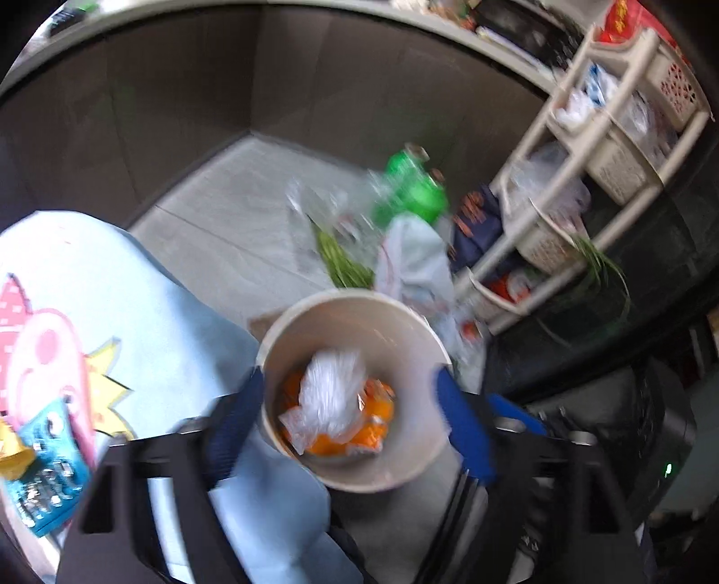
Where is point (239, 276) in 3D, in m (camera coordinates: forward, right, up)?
(0.785, -0.345, 0.076)

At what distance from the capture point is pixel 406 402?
341 millimetres

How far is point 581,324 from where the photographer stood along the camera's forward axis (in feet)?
1.63

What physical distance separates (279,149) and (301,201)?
68.1 cm

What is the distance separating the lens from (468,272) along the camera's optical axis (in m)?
0.72

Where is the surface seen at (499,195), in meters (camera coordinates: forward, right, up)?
(0.704, 0.440, 0.321)

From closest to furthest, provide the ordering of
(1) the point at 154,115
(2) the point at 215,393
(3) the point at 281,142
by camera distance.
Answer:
(2) the point at 215,393 → (1) the point at 154,115 → (3) the point at 281,142

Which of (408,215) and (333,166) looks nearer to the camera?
(408,215)

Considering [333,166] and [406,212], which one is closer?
[406,212]

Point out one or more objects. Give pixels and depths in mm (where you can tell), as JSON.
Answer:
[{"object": "clear plastic bag", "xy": [330, 400]}, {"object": "trash bin", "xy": [418, 328], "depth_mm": 293}, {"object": "orange snack bag", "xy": [380, 431], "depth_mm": 304}]

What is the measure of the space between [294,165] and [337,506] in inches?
50.18

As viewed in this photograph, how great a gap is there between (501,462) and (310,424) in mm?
229

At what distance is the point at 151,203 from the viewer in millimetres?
796

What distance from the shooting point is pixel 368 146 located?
102.1cm

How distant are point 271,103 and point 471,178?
93.3 centimetres

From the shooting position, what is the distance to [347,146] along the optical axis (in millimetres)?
1056

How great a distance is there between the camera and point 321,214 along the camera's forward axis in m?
0.82

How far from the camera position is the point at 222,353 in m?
0.15
